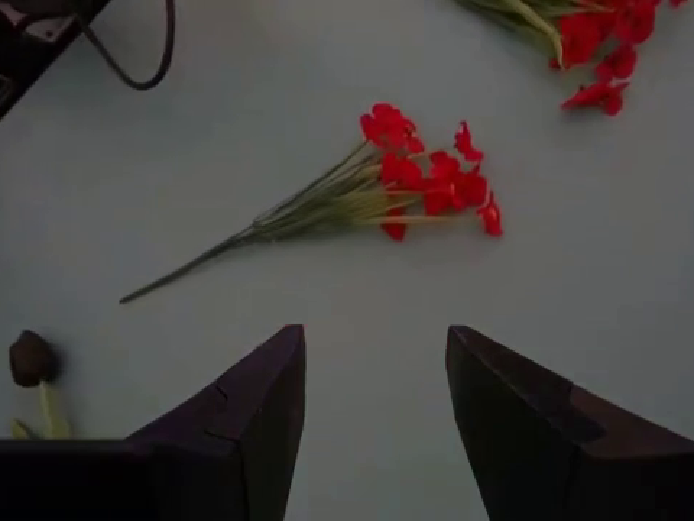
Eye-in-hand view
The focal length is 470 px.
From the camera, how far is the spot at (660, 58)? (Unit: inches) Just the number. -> 14.3
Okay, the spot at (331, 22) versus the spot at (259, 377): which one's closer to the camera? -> spot at (259, 377)
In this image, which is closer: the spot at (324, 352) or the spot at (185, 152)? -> spot at (324, 352)
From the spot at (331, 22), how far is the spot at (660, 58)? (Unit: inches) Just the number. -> 11.2
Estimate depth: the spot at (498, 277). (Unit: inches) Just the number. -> 13.0
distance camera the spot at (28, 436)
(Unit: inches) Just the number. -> 14.4
